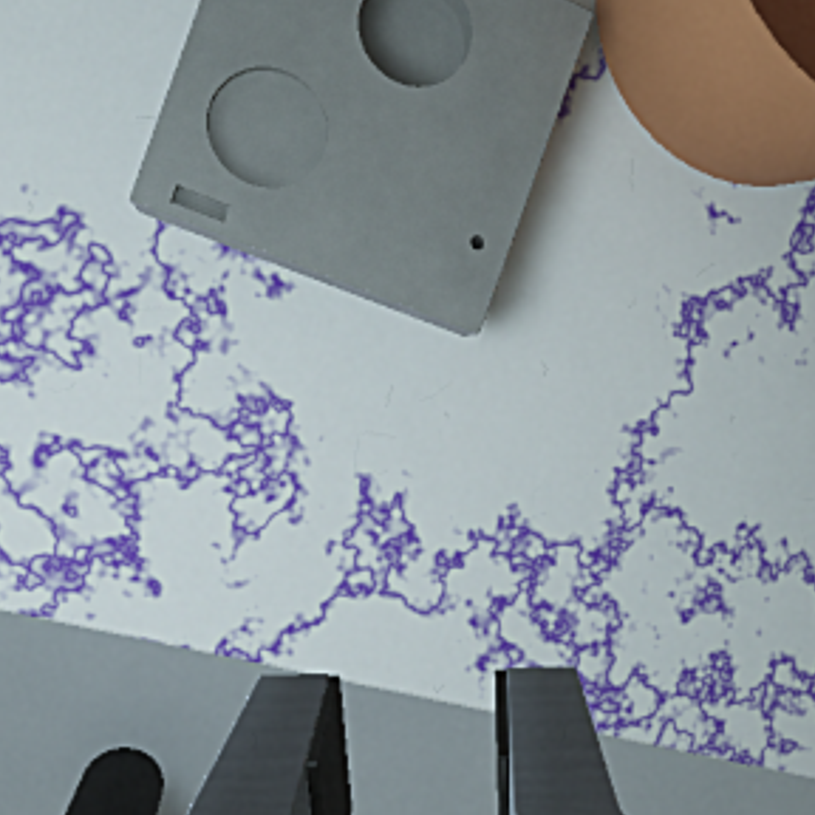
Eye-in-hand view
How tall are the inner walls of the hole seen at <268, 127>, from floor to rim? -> about 0.006 m
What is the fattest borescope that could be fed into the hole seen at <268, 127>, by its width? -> about 0.050 m
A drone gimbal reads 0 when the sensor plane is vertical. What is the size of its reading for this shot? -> about 82°
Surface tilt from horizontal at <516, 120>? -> about 0°
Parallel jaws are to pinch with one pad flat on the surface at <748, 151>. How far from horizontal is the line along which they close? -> about 3°
